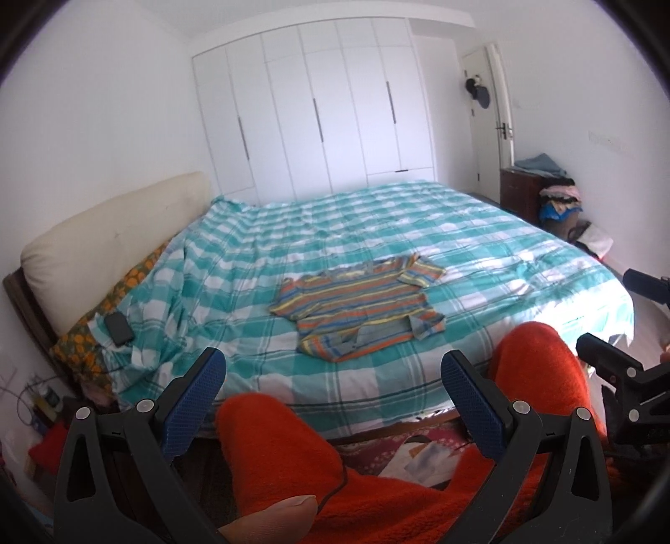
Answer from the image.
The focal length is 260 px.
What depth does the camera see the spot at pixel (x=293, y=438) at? 30.8 centimeters
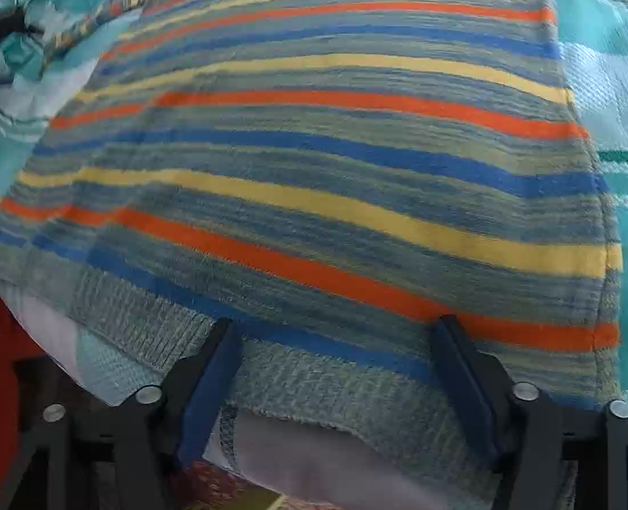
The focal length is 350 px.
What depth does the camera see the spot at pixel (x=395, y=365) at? 9.5 centimeters
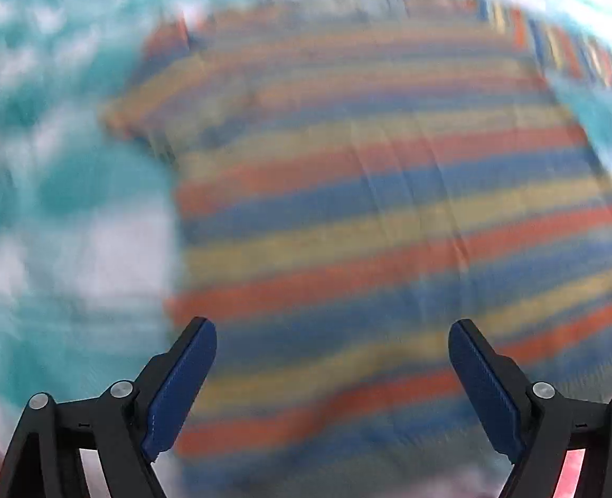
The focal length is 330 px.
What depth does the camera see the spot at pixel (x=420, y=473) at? 14.1 centimeters
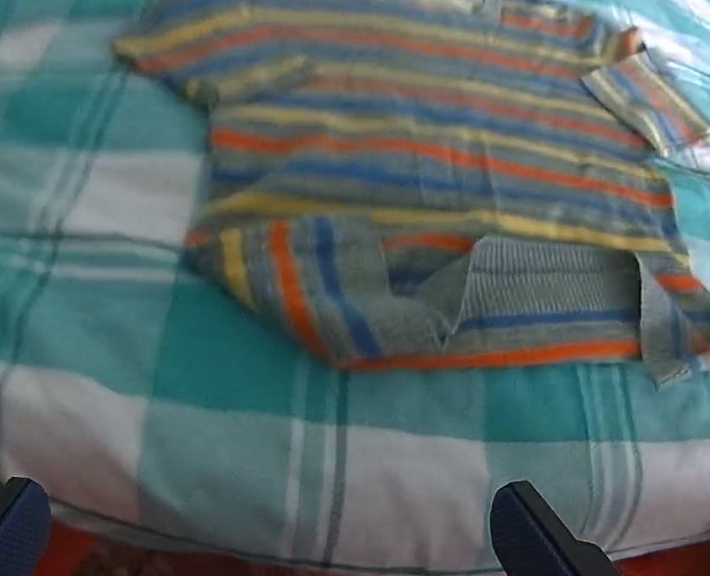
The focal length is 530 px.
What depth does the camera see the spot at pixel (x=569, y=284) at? 31.3 centimeters
